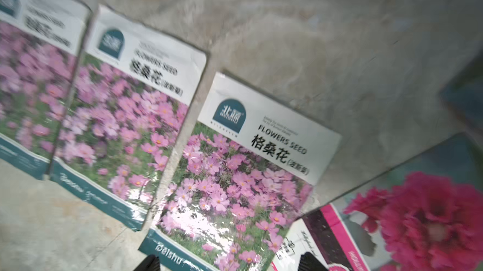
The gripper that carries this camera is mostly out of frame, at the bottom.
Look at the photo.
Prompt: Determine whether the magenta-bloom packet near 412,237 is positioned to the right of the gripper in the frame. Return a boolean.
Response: true

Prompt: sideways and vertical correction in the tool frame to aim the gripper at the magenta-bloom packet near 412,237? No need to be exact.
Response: right 15 cm, then down 3 cm

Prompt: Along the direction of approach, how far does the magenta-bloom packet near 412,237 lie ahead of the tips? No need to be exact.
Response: 4 cm

